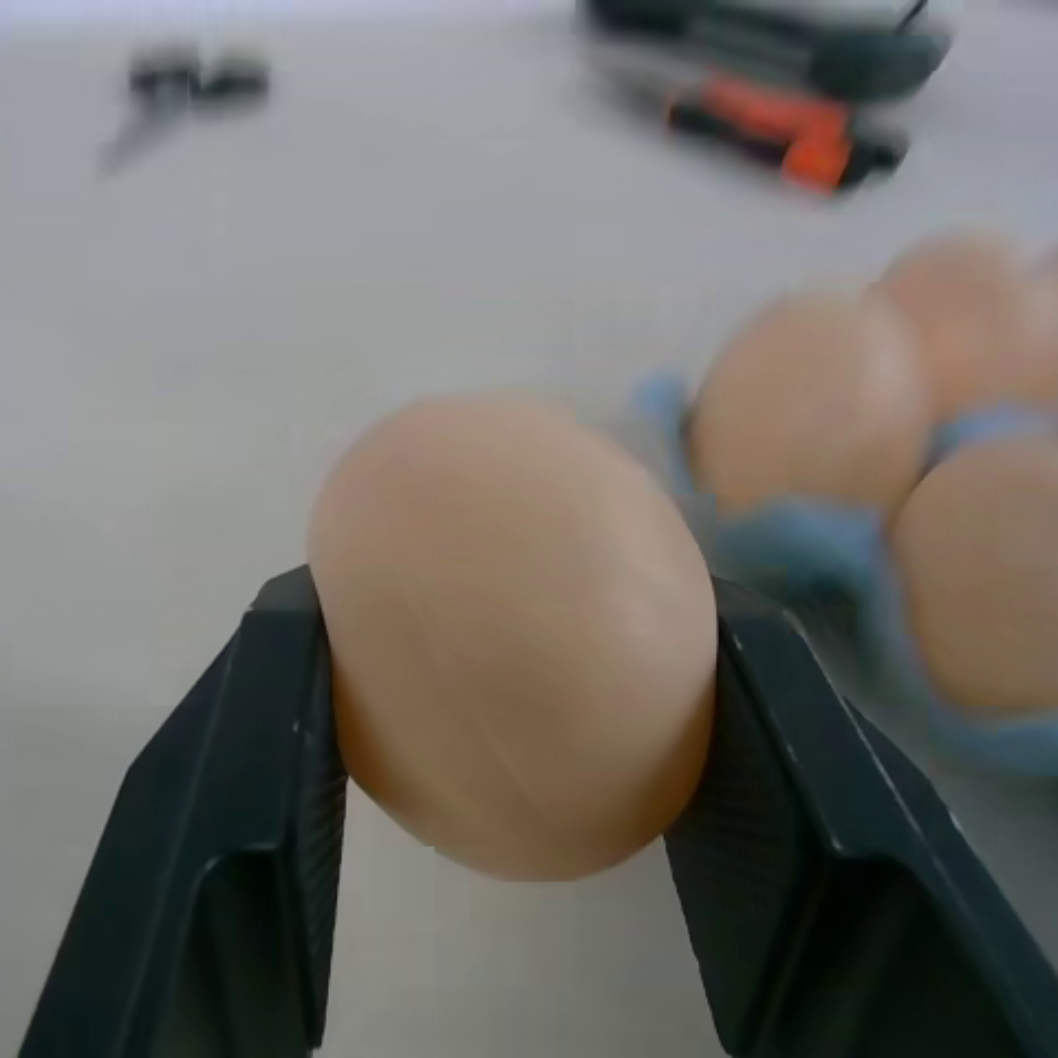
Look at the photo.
From the image, the width of the egg seen at x=514, y=589 is estimated at 3.3 centimeters.
The range from the camera to the egg seen at x=514, y=589 is 6.8 centimeters.
